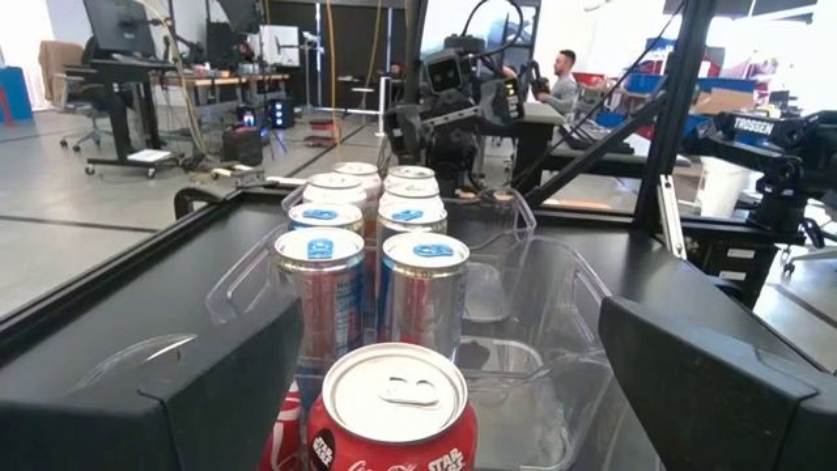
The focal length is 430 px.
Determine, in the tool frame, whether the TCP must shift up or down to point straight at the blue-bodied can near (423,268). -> Down.
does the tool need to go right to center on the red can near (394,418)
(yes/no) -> No.
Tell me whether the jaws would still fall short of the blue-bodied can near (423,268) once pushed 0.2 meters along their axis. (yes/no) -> No.
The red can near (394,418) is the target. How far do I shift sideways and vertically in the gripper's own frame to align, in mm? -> 20 millimeters left, 51 millimeters down.
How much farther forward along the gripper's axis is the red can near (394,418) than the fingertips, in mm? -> 18 millimeters.
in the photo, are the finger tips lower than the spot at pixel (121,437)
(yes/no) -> No.
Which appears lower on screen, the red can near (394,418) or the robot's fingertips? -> The red can near (394,418).
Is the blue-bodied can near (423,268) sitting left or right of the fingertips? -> Left.
